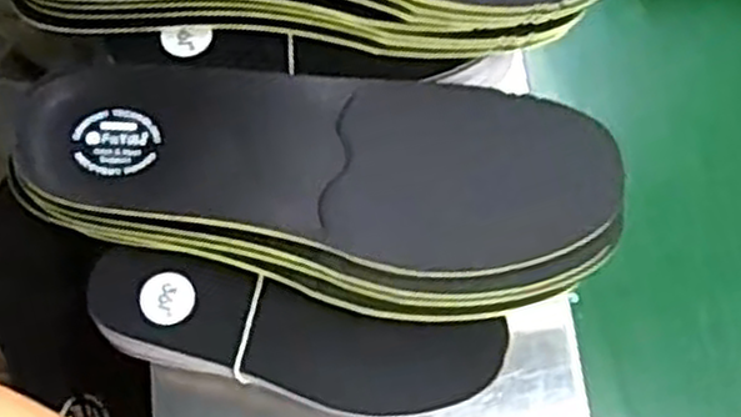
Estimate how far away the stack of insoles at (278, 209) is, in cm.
45.7
